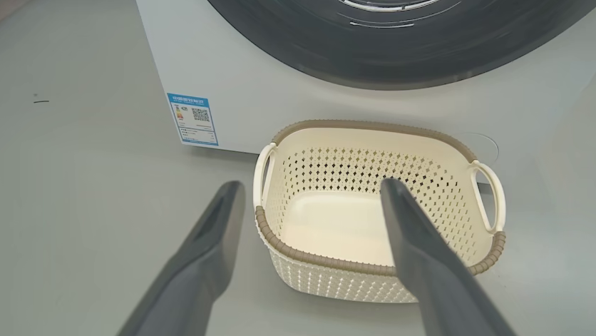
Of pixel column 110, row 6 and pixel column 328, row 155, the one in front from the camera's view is pixel column 328, row 155.
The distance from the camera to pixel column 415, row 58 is 375 mm.
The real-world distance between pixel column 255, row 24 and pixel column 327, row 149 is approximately 201 mm.
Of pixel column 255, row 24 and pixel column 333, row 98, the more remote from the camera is pixel column 333, row 98.
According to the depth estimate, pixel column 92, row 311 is 383 mm from the camera.
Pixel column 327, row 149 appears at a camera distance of 501 mm.
